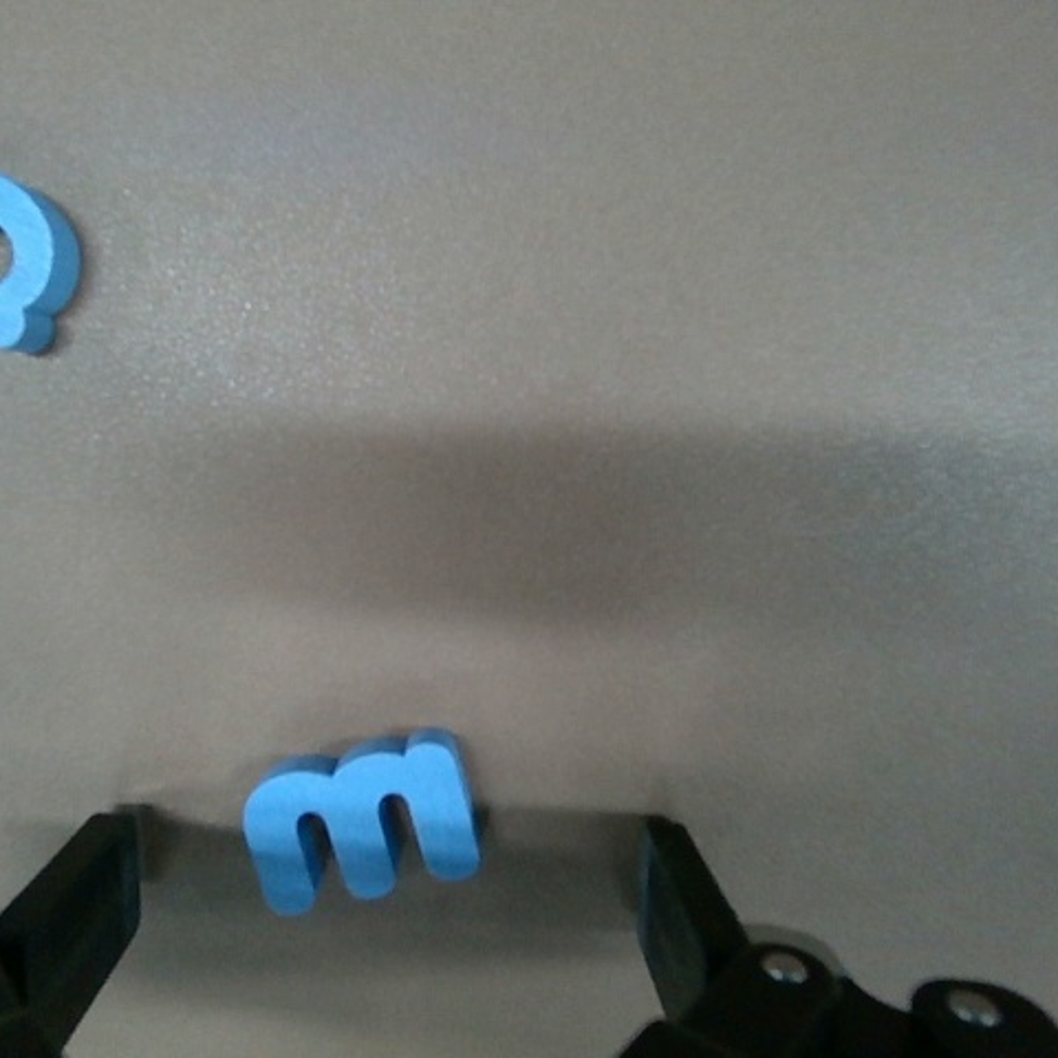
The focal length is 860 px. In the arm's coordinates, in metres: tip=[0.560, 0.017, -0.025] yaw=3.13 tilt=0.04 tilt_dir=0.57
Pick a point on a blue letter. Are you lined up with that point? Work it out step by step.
Blue letter: at (366, 818)
Spot straight below the gripper: (390, 861)
Offset right in the picture ≈ 0.000 m
Offset up in the picture ≈ 0.020 m
Picture right, in the arm's axes = (cos(yaw), sin(yaw)) = (cos(3.13), sin(3.13)) = (-1.000, 0.012)
Picture up, in the arm's axes = (-sin(yaw), cos(yaw)) = (-0.012, -1.000)
Move = offset right × picture right + offset up × picture up = 0.000 × (-1.000, 0.012) + 0.020 × (-0.012, -1.000) = (0.000, -0.020) m
Goal = tip + move = (0.560, 0.017) + (0.000, -0.020) = (0.560, -0.003) m
Length of the move = √(0.000² + (-0.020)²) = 0.02000 m
Lined up (within 0.02 m)? 0.02000 ≥ 0.02, so no
